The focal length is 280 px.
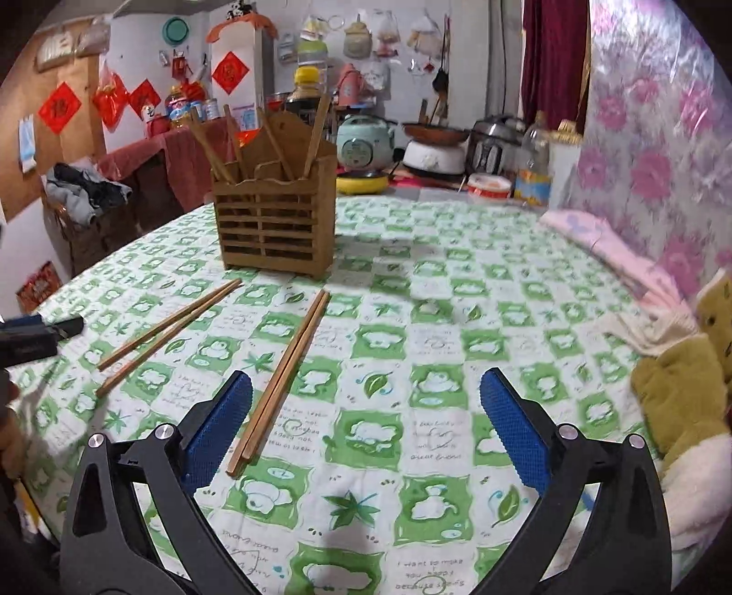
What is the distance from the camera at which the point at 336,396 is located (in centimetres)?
19.0

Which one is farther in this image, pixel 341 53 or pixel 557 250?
pixel 341 53

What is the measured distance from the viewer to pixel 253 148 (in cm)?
31.7

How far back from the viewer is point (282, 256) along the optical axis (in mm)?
325

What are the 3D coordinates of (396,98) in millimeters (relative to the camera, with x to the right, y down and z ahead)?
(267, -1693, 2015)

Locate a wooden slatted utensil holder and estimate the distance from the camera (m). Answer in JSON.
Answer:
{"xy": [275, 224], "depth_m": 0.308}

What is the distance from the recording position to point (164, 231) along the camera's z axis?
1.630ft

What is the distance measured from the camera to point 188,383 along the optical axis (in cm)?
18.5

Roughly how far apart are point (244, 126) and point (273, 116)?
7.727 ft

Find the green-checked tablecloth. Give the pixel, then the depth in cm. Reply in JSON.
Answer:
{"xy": [435, 330], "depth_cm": 25.3}

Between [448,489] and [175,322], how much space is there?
288 mm

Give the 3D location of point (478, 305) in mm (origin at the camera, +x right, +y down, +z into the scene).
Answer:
(121, 13, 286)

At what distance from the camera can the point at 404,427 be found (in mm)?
169

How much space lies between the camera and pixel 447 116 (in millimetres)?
1928

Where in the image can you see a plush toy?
[686,389]

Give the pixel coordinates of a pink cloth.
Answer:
(609, 256)

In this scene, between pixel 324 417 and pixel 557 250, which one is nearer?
pixel 324 417

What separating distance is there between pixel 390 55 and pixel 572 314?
2539mm

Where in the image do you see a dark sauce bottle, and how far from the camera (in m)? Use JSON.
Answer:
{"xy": [305, 92], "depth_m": 0.300}

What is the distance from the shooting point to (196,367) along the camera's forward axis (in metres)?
0.200

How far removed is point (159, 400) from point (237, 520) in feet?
0.381

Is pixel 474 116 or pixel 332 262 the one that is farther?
pixel 474 116
